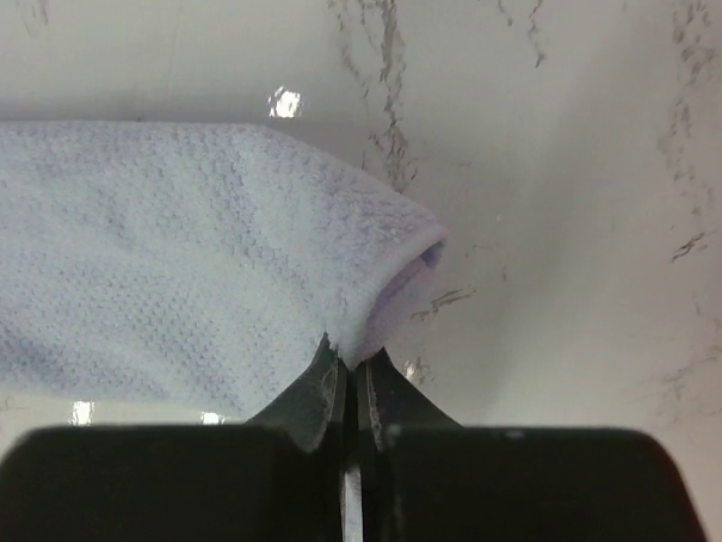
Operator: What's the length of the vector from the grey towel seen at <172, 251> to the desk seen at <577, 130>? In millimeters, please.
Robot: 157 mm
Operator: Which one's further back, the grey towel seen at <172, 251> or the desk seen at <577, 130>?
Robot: the grey towel
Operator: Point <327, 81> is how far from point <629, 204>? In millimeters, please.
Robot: 117 mm
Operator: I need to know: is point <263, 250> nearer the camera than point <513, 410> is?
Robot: yes
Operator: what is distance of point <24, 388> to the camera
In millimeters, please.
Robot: 224 mm
